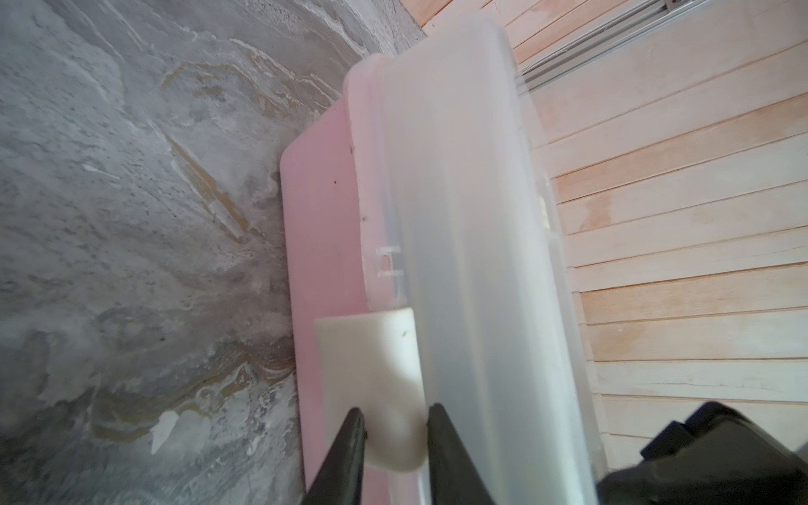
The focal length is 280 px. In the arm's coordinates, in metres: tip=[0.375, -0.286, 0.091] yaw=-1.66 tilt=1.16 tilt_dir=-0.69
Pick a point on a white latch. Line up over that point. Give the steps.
White latch: at (372, 372)
Going straight down, the gripper lands at: (393, 424)
Error right in the picture: about -0.009 m
Error up in the picture: about 0.015 m
Picture right, in the arm's axes = (cos(yaw), sin(yaw)) = (cos(-1.66), sin(-1.66)) = (-0.089, -0.996)
Picture up, in the arm's axes = (-sin(yaw), cos(yaw)) = (0.996, -0.089)
Move = error right * picture right + error up * picture up = -0.009 * (-0.089, -0.996) + 0.015 * (0.996, -0.089) = (0.016, 0.008) m
Goal = tip + move = (0.375, -0.286) + (0.016, 0.008) = (0.391, -0.278) m
Distance to move = sqrt(0.016^2 + 0.008^2) = 0.018 m
Lined up already (within 0.02 m)? 0.018 < 0.02, so yes
